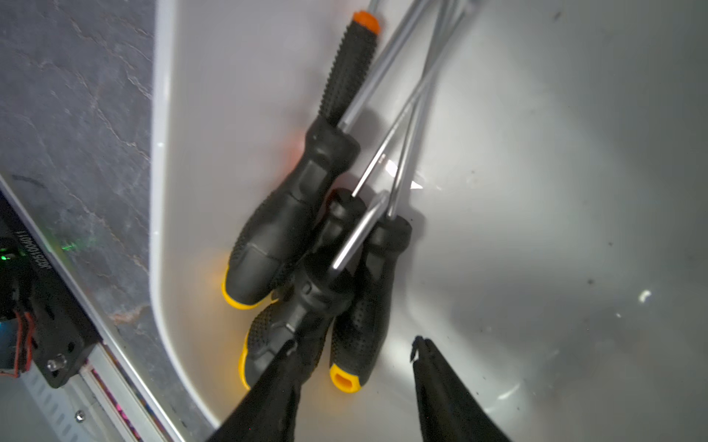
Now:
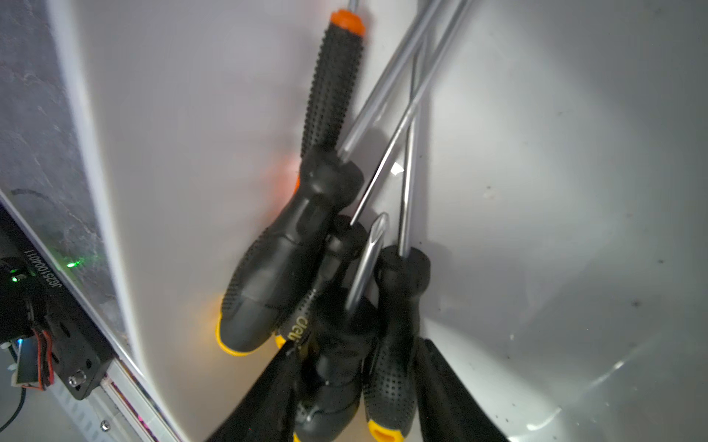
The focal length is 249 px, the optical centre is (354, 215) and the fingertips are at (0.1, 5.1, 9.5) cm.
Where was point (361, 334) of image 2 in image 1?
[339, 293]
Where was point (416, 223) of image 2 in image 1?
[404, 195]
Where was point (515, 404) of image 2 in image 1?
[485, 377]
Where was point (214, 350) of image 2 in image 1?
[217, 304]
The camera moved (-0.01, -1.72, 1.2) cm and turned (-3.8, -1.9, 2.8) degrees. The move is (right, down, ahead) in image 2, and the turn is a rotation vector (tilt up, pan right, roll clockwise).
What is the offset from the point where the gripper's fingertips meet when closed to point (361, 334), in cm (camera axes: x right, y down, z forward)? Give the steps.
Match in image 1: (339, 293)
Lens distortion: small
Corrected for the turn = (339, 293) rotated by (3.8, 1.9, -2.8) degrees = (351, 276)
Parallax in y = 276 - 334 = -58 px
Pixels from centre = 276 - 215 = 61 px
Depth = (focal length · move down - pixels from centre · move ahead) / parallax = (249 · (-1.72) - 61 · 1.2) / (-58) = (-428.28 - 73.2) / (-58) = -501.48 / (-58) = 8.6 cm
Right of the camera ≈ 0.2 cm
Down from the camera ≈ 3.9 cm
Offset = (right, down, depth) - fingertips = (0.2, 3.9, 8.6) - (0.1, 5.1, 9.5) = (0.1, -1.2, -0.9) cm
Between the fingers? maybe
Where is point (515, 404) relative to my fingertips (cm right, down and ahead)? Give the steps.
Match in image 1: (485, 377)
Lens distortion: small
Corrected for the turn = (485, 377) rotated by (3.8, 1.9, -2.8) degrees = (498, 351)
Parallax in y = 351 - 404 = -53 px
Pixels from centre = 351 - 215 = 136 px
Depth = (focal length · move down - pixels from centre · move ahead) / parallax = (249 · (-1.72) - 136 · 1.2) / (-53) = (-428.28 - 163.2) / (-53) = -591.48 / (-53) = 11.2 cm
Right of the camera ≈ 7.2 cm
Down from the camera ≈ 8.0 cm
Offset = (right, down, depth) - fingertips = (7.2, 8.0, 11.2) - (0.1, 5.1, 9.5) = (7.1, 2.9, 1.7) cm
Between the fingers? no
